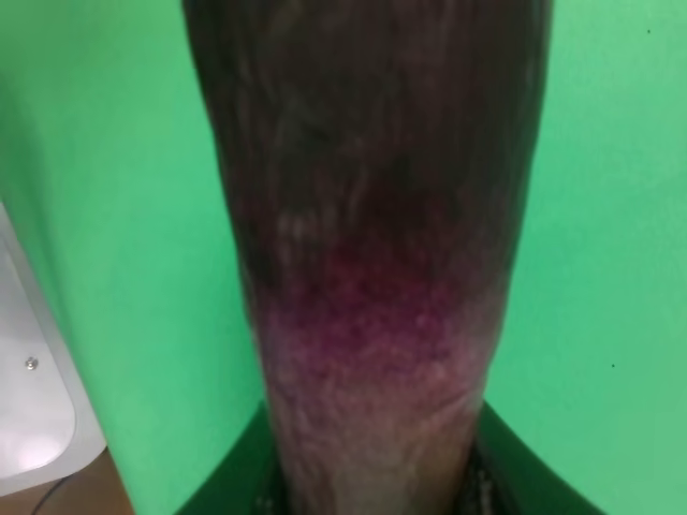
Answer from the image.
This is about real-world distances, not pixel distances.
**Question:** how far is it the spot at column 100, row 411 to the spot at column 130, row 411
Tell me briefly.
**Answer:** About 1.6 centimetres.

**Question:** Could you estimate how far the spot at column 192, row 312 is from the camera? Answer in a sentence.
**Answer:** It's 30.5 centimetres away.

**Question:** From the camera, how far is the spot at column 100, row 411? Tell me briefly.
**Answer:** 31.7 centimetres from the camera.

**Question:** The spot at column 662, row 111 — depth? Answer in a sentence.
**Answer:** I'd estimate 30.5 centimetres.

